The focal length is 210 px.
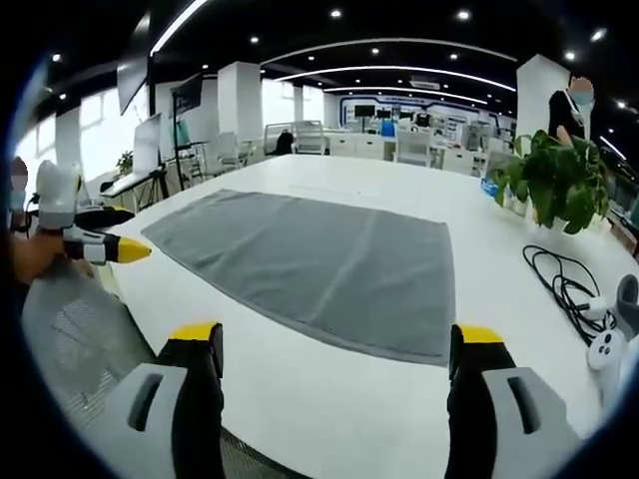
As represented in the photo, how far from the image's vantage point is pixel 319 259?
329 millimetres

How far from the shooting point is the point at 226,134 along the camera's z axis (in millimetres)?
3128

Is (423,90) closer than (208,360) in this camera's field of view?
No

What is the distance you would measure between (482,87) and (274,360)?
23.027 ft

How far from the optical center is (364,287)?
274mm

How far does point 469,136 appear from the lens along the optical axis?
255.6 cm

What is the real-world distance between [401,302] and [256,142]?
392.6 cm

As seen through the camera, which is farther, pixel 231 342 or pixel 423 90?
pixel 423 90

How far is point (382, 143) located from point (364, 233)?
2534 mm

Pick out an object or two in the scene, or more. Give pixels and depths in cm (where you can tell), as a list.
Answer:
- person [569,105]
- black cable [559,279]
- white controller [604,348]
- potted green plant [549,180]
- towel [310,264]: 31.8 cm

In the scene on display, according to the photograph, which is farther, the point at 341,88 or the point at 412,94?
the point at 341,88

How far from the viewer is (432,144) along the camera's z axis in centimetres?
240.4

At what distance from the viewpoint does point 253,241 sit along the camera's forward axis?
374mm

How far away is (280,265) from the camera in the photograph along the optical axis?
31.5 centimetres

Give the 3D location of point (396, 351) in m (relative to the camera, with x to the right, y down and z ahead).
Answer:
(0.069, 0.123, 0.187)

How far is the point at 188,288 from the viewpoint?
259 millimetres

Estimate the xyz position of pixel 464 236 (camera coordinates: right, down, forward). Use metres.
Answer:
(0.286, 0.006, 0.386)

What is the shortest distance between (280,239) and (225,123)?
15.879 feet
